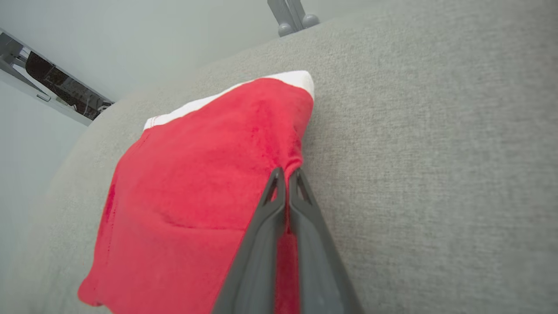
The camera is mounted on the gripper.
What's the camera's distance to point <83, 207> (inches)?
Approx. 11.1 inches.
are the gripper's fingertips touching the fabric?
yes, they are
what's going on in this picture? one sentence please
a grey two-fingered gripper is reaching down to a piece of red fabric with a white edge, lying on a grey textured surface.
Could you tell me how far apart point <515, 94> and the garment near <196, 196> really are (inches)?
Approx. 7.5 inches.
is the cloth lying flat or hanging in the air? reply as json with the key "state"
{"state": "lying flat"}
